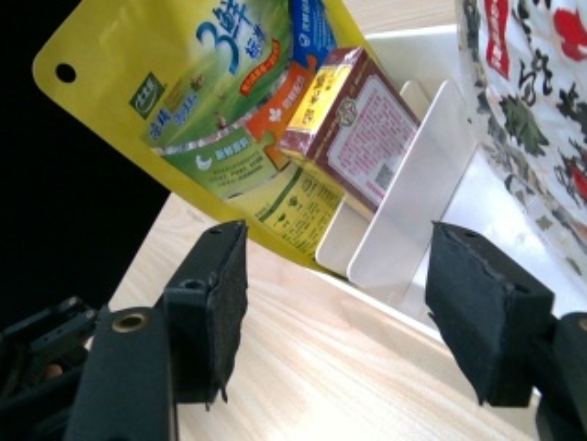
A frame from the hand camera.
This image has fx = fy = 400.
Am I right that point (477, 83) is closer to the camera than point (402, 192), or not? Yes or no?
yes
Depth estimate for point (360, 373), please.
About 25.1 cm.
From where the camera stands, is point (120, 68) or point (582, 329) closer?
Point (582, 329) is in front.
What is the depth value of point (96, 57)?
The depth is 14.0 cm.
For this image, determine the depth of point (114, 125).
14.8 cm, roughly.
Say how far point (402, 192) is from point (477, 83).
6.5 cm
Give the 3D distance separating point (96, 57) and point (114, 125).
roughly 2.4 cm
